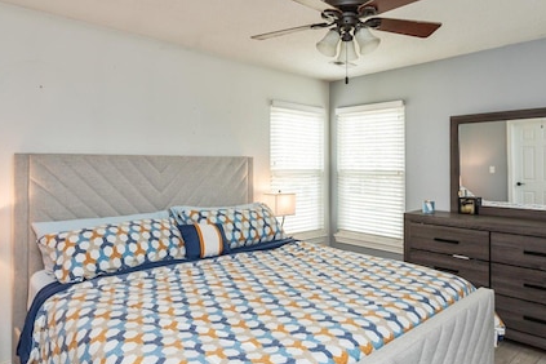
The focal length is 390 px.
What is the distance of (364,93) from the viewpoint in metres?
4.52

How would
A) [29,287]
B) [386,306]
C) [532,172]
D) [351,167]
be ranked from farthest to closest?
[351,167] > [532,172] > [29,287] > [386,306]

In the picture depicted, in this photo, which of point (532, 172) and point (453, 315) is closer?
point (453, 315)

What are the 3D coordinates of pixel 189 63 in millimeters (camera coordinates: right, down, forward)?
(-748, -1054, 3502)

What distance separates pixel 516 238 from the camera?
2.98 metres

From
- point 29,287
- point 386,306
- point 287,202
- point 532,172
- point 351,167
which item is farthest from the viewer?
point 351,167

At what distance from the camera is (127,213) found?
3035mm

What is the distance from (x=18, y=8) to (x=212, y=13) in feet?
4.22

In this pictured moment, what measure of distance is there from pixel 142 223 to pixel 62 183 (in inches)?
25.3

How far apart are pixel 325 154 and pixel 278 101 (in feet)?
3.30

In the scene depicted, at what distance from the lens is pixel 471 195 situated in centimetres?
367

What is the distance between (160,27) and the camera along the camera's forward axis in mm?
2995

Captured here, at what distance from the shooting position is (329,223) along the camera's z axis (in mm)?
4942

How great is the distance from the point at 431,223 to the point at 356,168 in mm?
1344

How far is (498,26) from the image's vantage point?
295 cm

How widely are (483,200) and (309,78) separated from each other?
89.9 inches

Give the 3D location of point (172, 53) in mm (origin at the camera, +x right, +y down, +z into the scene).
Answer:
(-867, -1107, 3383)

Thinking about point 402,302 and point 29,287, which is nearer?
point 402,302

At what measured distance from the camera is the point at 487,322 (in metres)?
2.17

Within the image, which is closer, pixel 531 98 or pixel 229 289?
pixel 229 289

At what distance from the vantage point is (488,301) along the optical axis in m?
2.18

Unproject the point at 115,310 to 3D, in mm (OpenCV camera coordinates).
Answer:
(-712, 581, 1774)

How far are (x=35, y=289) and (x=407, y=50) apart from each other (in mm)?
3433
